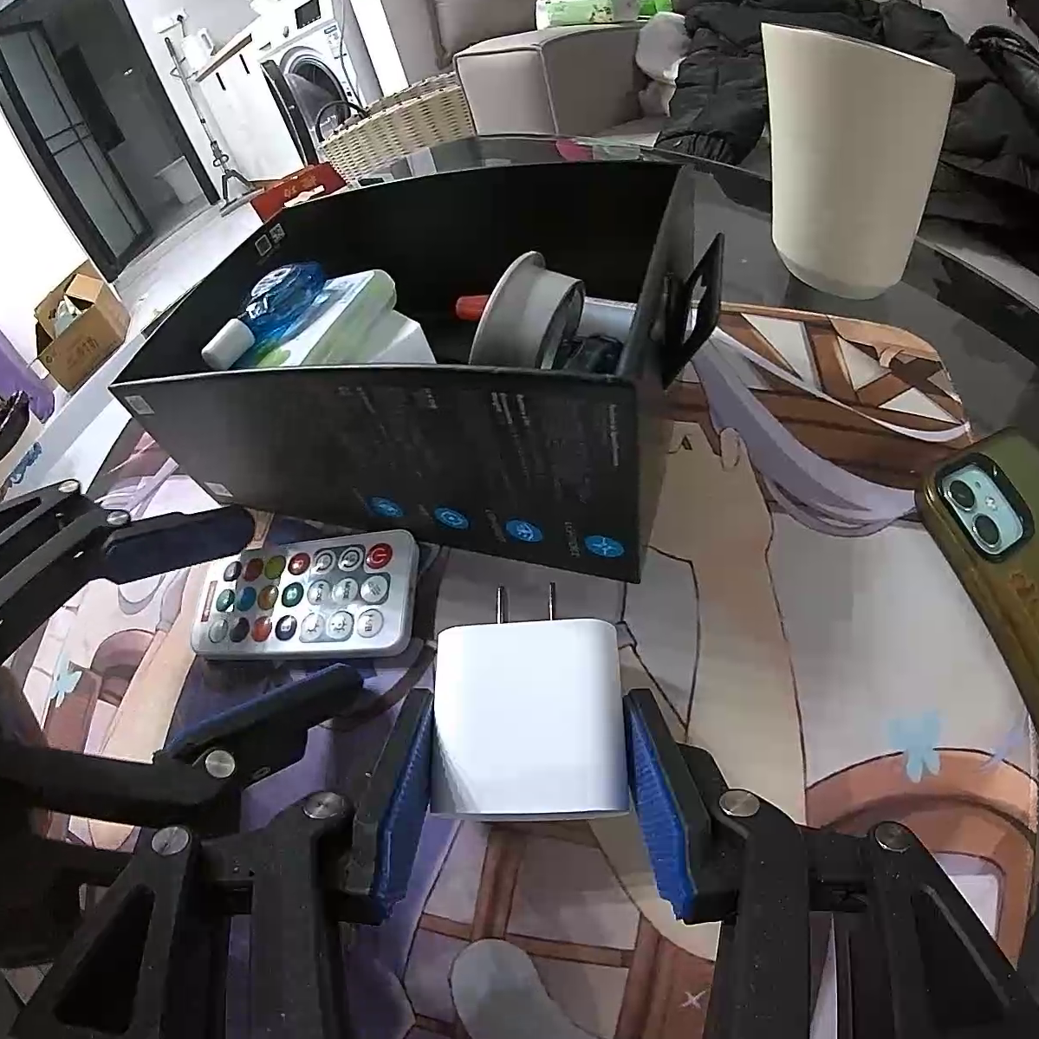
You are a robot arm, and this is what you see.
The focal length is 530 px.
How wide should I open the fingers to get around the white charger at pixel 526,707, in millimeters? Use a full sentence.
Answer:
Width-wise, the white charger at pixel 526,707 comes in at 39 mm.
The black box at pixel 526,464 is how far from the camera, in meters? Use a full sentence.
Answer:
Relative to the camera, the black box at pixel 526,464 sits at a depth of 0.111 m.
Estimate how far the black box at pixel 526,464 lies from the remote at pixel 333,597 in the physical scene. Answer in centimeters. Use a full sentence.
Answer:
The straight-line distance between the remote at pixel 333,597 and the black box at pixel 526,464 is 7.8 cm.
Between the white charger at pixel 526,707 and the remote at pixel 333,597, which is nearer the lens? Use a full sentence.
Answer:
Between the remote at pixel 333,597 and the white charger at pixel 526,707, the one more in the foreground is the white charger.
